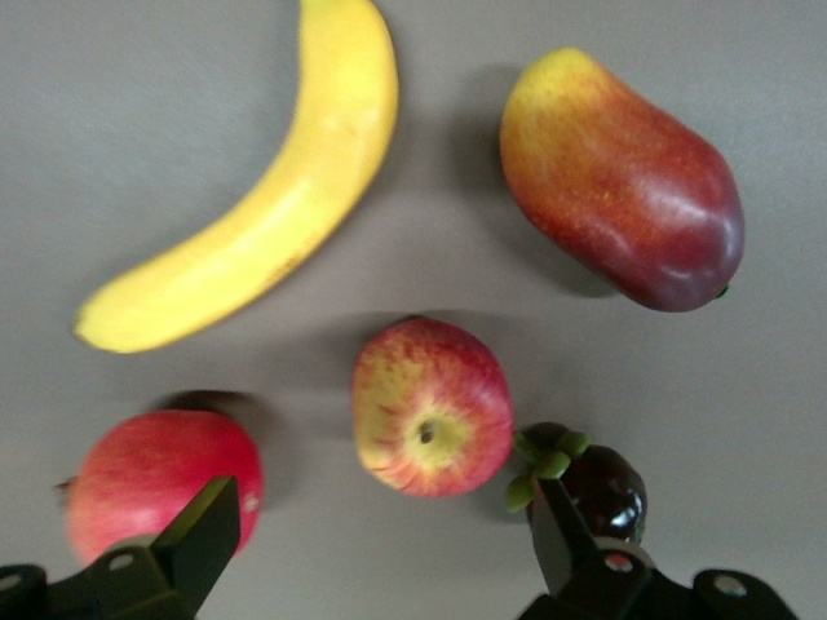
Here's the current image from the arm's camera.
> To slide the apple toward the crowding pinkish fruit @ <155, 477>, which way should I push it, right or left, from the camera's view?
Left
> If this photo were rotated 90 degrees counterclockwise, would the apple be below or above the crowding pinkish fruit @ <155, 477>?
Above
